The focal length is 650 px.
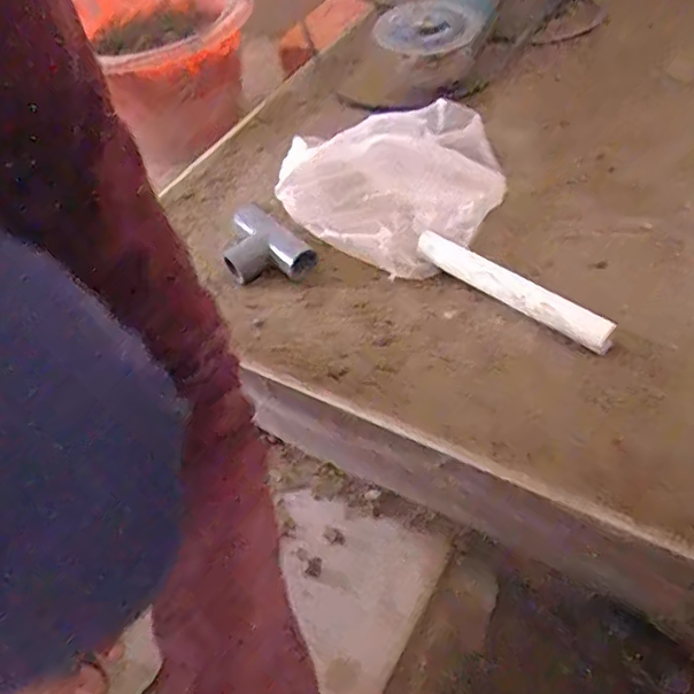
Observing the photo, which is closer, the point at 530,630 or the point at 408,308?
the point at 530,630

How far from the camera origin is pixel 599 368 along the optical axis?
428mm

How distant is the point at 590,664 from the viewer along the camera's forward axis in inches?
16.02

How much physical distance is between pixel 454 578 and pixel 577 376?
164 millimetres

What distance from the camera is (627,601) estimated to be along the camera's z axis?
411mm

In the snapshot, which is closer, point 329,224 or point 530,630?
point 530,630

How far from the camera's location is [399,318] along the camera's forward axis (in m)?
0.48

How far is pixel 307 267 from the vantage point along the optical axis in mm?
507

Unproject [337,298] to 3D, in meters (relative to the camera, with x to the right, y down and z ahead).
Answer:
(-0.008, -0.038, 0.496)

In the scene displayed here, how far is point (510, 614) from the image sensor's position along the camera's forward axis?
432 mm

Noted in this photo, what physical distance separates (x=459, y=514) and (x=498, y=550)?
0.04 m

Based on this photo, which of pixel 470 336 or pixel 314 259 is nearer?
pixel 470 336

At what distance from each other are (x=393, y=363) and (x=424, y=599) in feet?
0.54

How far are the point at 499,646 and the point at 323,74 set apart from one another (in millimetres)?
545

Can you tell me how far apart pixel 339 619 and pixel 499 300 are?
0.25 metres

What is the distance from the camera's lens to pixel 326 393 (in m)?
0.45

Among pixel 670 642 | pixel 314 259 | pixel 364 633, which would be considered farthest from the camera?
pixel 314 259

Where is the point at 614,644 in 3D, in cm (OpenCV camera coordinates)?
(16.8, 18.7, 40.6)

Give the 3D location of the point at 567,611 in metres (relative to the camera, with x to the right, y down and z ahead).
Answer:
(0.145, 0.174, 0.424)

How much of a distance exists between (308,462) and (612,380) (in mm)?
235

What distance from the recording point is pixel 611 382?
42.1 cm

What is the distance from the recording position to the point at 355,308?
1.607 ft

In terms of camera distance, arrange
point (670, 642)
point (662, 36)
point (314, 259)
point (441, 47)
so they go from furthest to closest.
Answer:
point (662, 36) → point (441, 47) → point (314, 259) → point (670, 642)
